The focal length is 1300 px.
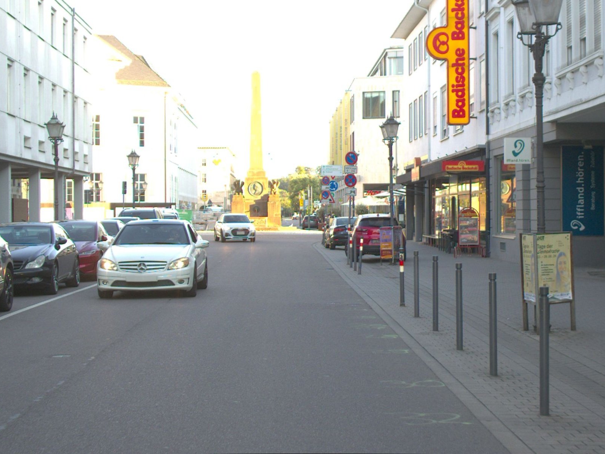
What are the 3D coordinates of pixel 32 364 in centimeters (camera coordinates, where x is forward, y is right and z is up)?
(1278, -266, -134)

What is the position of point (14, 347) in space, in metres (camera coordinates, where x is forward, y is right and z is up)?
(14.52, -3.22, -1.33)

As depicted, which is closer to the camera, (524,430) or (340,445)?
(340,445)

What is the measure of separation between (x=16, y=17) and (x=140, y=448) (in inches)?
1678

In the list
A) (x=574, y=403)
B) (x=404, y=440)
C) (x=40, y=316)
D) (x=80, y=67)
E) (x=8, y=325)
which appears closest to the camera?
(x=404, y=440)

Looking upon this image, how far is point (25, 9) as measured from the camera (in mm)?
50805

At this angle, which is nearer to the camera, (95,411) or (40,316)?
(95,411)

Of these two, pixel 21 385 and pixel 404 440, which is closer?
pixel 404 440

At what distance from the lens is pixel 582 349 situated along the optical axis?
14.6m

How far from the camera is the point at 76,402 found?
1020cm

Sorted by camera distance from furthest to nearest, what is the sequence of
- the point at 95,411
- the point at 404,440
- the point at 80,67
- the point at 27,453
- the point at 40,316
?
the point at 80,67, the point at 40,316, the point at 95,411, the point at 404,440, the point at 27,453

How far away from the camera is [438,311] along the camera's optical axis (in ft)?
65.8

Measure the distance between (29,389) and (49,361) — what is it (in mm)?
1945

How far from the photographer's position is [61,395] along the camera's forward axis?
10.6 meters

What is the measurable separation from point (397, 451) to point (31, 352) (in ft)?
21.4

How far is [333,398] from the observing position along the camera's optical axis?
10589mm

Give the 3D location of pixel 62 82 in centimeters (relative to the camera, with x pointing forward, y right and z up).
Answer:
(5824, -1080, 643)

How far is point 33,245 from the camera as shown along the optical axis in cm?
2467

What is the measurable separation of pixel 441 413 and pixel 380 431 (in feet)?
3.30

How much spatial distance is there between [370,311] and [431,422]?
33.4 ft

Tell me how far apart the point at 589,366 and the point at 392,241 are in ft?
90.2

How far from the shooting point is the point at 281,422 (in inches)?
370

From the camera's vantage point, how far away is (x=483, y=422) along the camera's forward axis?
31.2ft
